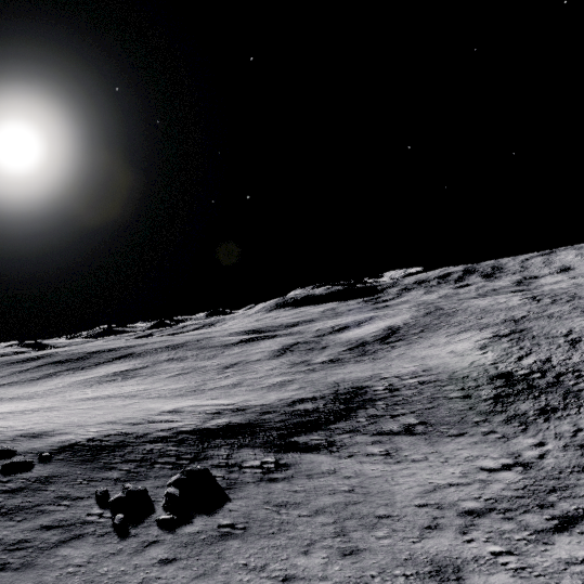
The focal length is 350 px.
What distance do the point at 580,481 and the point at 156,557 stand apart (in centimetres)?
1702

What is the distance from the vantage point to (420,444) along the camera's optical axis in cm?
2018

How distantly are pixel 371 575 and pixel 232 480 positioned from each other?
7384 mm

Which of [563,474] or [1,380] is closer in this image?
[563,474]

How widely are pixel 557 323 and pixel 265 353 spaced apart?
141ft

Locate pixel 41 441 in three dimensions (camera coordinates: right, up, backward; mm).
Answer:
(-13132, -7892, -18116)

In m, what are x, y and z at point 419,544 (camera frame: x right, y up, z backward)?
(4.05, -8.05, -11.32)

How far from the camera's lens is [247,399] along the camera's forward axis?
31412mm

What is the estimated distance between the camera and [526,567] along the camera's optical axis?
33.5 feet

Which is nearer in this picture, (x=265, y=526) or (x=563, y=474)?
(x=265, y=526)

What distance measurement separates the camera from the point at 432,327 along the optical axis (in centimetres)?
6065

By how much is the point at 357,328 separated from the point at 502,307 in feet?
92.6

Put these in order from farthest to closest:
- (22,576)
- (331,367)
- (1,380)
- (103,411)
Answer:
(1,380)
(331,367)
(103,411)
(22,576)

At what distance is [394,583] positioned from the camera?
31.1 feet

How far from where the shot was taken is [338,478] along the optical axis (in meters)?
16.1

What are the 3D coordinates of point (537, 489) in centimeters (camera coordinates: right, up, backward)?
(1026, -828, -1494)

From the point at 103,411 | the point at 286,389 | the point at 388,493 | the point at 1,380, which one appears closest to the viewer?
the point at 388,493

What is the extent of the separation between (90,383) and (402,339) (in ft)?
164

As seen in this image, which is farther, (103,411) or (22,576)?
(103,411)

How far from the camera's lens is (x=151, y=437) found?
20206mm

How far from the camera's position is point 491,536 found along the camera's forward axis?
11.8m

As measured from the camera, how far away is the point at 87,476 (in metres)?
14.7

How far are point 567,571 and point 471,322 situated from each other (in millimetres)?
53974
